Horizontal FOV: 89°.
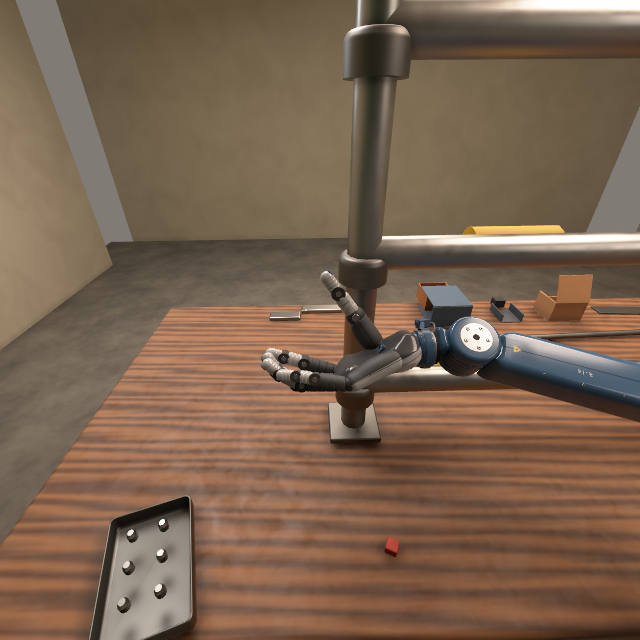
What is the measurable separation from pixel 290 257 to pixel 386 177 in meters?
3.55

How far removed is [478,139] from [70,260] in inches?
186.02

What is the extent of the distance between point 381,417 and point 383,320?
1.557 feet

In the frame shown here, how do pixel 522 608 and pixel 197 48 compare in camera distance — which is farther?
pixel 197 48

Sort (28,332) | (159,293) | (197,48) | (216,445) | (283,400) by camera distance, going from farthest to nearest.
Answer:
(197,48)
(159,293)
(28,332)
(283,400)
(216,445)

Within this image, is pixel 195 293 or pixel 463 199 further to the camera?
pixel 463 199

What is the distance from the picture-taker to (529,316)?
4.096 ft

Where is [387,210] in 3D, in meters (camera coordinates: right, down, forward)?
(0.913, -1.482, 4.414)

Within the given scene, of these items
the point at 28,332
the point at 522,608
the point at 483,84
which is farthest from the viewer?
the point at 483,84

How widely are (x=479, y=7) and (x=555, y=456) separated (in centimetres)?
83.9

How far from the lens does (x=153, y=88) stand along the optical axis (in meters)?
3.64

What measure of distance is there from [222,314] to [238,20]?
3726 millimetres

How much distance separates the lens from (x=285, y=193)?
4262 millimetres

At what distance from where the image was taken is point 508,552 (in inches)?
22.71

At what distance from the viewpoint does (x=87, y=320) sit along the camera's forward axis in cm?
277.5

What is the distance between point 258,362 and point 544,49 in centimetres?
91.5

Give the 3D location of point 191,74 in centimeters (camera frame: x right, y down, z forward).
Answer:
(-141.0, -269.4, 358.0)

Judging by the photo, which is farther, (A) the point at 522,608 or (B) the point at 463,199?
(B) the point at 463,199

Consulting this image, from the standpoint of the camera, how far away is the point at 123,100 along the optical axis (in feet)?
12.10

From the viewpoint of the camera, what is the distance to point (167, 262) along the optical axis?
3.87 metres

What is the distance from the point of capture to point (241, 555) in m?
0.58

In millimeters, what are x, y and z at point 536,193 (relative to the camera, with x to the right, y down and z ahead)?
(2888, -1687, 4351)

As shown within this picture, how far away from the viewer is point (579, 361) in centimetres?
48.6
